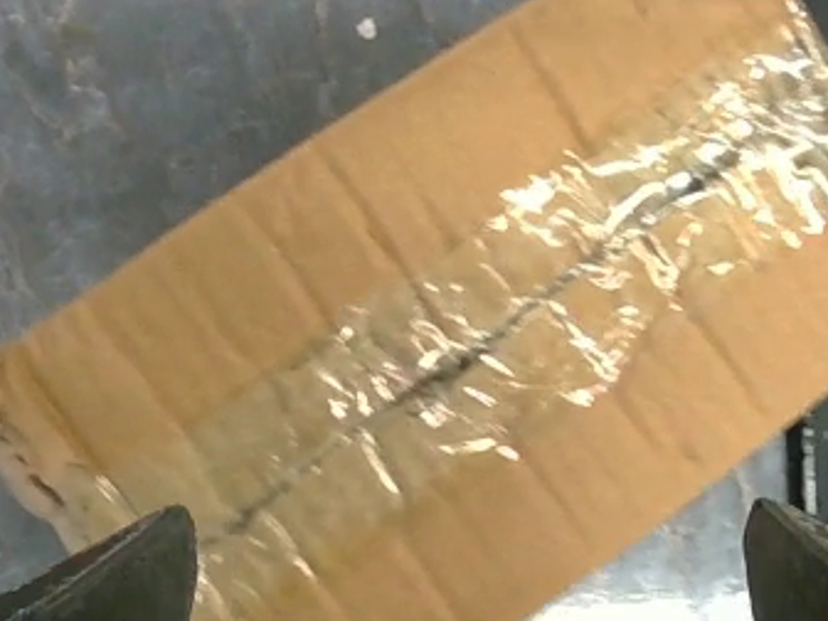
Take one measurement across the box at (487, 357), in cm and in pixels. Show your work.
Real span ≈ 10.9 cm
Endpoints: (324, 131), (622, 545)
Span in pixels = sqrt((622 - 324)^2 + (545 - 131)^2) = 510 px
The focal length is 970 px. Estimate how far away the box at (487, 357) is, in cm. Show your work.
Distance from the camera = focal length * real span / span in pixels = 970 * 10.9 / 510 = 20.7 cm
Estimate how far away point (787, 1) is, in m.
0.218
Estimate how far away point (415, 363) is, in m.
0.206
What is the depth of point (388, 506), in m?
0.205
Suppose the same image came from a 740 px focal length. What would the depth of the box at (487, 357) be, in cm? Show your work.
Distance from the camera = focal length * real span / span in pixels = 740 * 10.9 / 510 = 15.8 cm
